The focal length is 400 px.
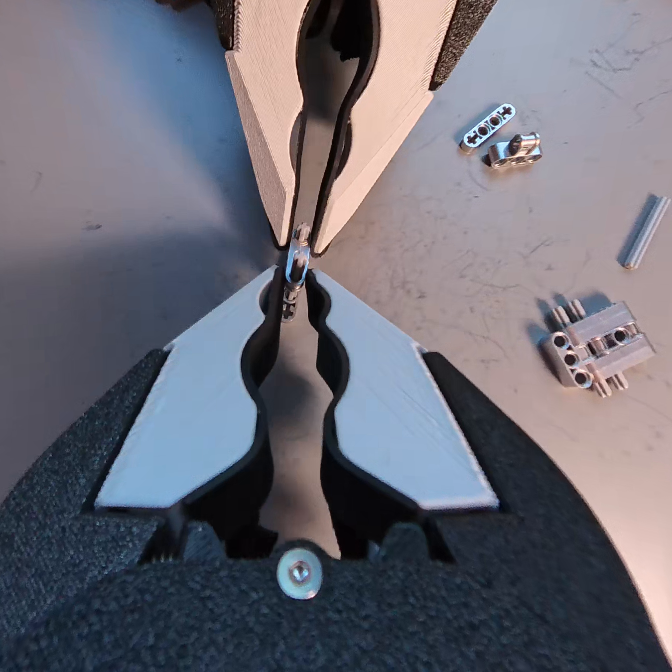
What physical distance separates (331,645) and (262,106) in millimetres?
130

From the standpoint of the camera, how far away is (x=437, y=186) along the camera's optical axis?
0.18 metres

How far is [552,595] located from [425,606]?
0.063ft

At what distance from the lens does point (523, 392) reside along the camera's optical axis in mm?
172

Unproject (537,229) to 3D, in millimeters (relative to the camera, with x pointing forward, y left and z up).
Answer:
(185, -88, 48)

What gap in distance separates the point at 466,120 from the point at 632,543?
0.19m

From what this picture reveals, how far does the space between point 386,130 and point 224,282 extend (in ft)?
0.28

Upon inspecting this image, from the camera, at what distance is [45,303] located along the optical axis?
15.2 cm

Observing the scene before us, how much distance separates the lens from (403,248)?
0.18 metres

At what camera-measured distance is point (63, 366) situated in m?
0.15

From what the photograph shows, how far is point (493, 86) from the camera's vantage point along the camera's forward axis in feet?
0.64

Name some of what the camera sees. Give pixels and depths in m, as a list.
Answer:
- grey block assembly [595, 347]: 0.174 m
- small grey pin [303, 234]: 0.145 m
- grey axle [647, 231]: 0.187 m

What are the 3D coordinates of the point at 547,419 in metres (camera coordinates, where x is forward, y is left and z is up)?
(0.172, -0.084, -0.032)

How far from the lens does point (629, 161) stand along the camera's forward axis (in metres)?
0.20

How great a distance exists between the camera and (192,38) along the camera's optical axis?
0.588ft
